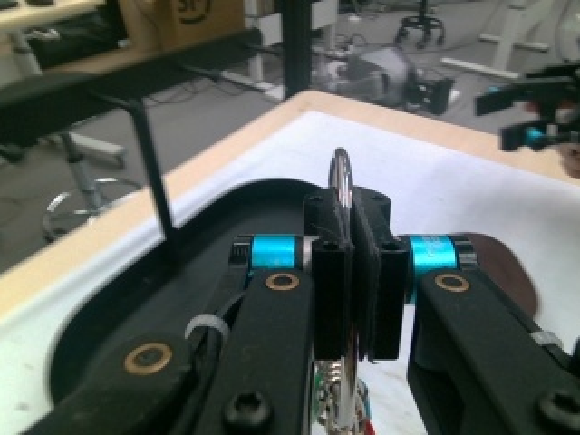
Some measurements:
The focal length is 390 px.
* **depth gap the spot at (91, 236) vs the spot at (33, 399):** 16 cm
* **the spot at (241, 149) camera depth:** 57 cm
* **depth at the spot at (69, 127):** 24 cm
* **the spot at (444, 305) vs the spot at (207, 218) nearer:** the spot at (444, 305)
